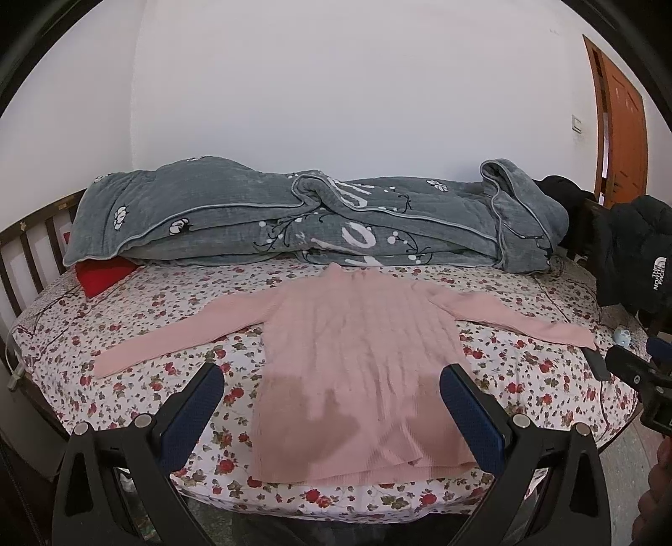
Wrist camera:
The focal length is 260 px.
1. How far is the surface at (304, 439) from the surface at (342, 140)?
The surface at (342, 140) lies at a distance from the surface at (304, 439) of about 0.956 m.
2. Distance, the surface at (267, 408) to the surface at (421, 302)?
The distance from the surface at (267, 408) to the surface at (421, 302) is 0.391 m.
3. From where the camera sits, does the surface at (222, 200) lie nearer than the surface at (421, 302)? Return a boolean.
False
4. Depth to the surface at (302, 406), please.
Looking through the camera, the surface at (302, 406) is about 0.325 m away.
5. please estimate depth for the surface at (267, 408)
In camera coordinates, the surface at (267, 408) has a depth of 0.321 m.
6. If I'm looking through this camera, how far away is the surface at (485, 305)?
Judging by eye, the surface at (485, 305) is 0.494 m from the camera.
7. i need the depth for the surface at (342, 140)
From the lens, the surface at (342, 140) is about 0.862 m away.
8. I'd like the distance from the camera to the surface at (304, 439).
Relative to the camera, the surface at (304, 439) sits at a depth of 0.287 m.
